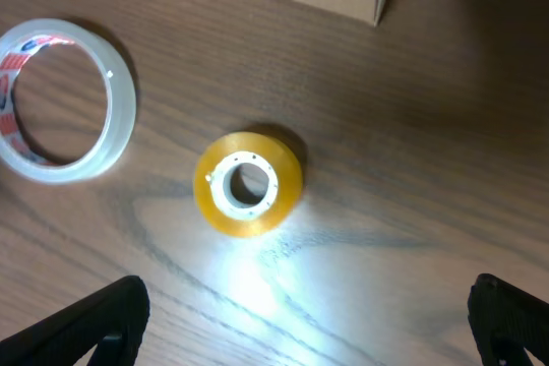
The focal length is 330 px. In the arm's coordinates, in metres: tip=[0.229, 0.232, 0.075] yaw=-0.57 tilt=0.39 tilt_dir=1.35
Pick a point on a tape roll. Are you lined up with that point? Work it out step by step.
Tape roll: pixel (39, 34)
Going straight down, the gripper lands at: (329, 235)
Error right in the image ≈ -0.164 m
Error up in the image ≈ 0.113 m
Image right, in the arm's axes = (cos(yaw), sin(yaw)) = (cos(-0.57), sin(-0.57)) = (0.842, -0.540)
Image up, in the arm's axes = (-sin(yaw), cos(yaw)) = (0.540, 0.842)
Move = error right · image right + error up · image up = -0.164 · (0.842, -0.540) + 0.113 · (0.540, 0.842) = (-0.077, 0.184) m
Goal = tip + move = (0.229, 0.232) + (-0.077, 0.184) = (0.152, 0.416) m
Distance to move = √((-0.077)² + 0.184²) = 0.199 m
Lined up (within 0.02 m)? 0.199 ≥ 0.02, so no
